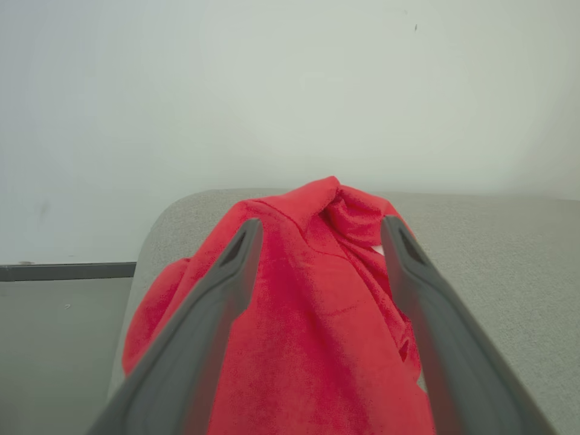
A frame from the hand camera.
Question: Is the surface at <0, 226> less than 40 centimetres from the camera? Return a boolean.
Answer: false

Question: How far is the surface at <170, 68> from where the picture was taken? In cm, please.
Answer: 42.3 centimetres

Question: Of the surface at <96, 314> and the surface at <503, 211>, which one is farther from the camera?
Answer: the surface at <96, 314>

Question: Find the depth of the surface at <138, 114>. In cm, please.
Answer: 46.5 centimetres

Question: How far does the surface at <493, 31> lie from the point of view of this shot? In cm, please.
Answer: 41.4 centimetres

Question: Tell me if the surface at <173, 161> is nearer to the camera than 100 centimetres. Return a boolean.
Answer: true

Question: Straight-line distance, the surface at <493, 31> to the surface at <138, 114>? In cm, please.
Answer: 54.3 centimetres

Question: Estimate the real-world distance between the surface at <170, 68> and the surface at <0, 226>. In cm, please.
Answer: 49.5 centimetres

